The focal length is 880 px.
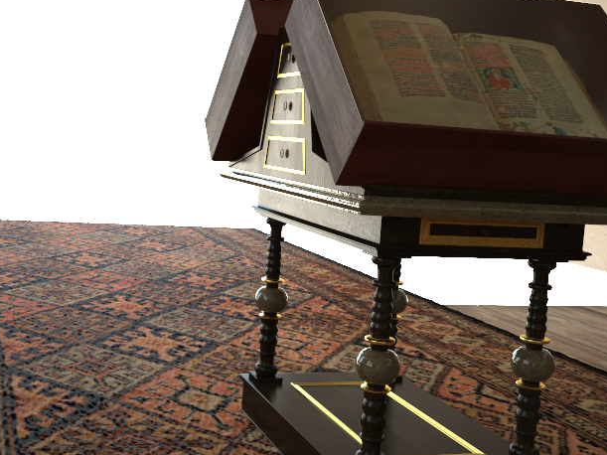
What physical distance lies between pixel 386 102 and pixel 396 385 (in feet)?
6.55

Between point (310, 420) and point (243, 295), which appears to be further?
point (243, 295)

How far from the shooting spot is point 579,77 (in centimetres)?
314

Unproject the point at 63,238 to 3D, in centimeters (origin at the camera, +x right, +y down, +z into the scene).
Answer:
(-273, 13, 984)

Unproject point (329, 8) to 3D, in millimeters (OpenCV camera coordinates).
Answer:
(86, -739, 2967)

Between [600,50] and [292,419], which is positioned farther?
[292,419]

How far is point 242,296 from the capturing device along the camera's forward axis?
23.9 ft

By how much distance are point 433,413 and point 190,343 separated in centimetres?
206

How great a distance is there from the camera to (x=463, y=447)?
139 inches

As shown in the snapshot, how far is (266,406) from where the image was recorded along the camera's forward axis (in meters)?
3.96

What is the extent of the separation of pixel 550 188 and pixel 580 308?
545cm

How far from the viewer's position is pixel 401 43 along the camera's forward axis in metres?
2.96

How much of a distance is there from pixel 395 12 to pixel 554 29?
2.15ft

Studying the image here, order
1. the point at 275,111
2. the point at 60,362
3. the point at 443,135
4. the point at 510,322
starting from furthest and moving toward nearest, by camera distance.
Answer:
1. the point at 510,322
2. the point at 60,362
3. the point at 275,111
4. the point at 443,135

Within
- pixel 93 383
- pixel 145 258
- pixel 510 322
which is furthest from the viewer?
pixel 145 258

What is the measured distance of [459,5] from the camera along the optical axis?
3.23 metres

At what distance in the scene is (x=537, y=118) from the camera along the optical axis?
290 centimetres

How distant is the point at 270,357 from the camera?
4206mm

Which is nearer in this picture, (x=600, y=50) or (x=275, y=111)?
(x=600, y=50)

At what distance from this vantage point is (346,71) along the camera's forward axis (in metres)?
2.76

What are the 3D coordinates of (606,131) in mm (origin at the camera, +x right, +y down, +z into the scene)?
(991, -316, 2966)

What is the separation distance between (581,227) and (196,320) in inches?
138

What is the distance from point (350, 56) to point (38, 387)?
99.7 inches
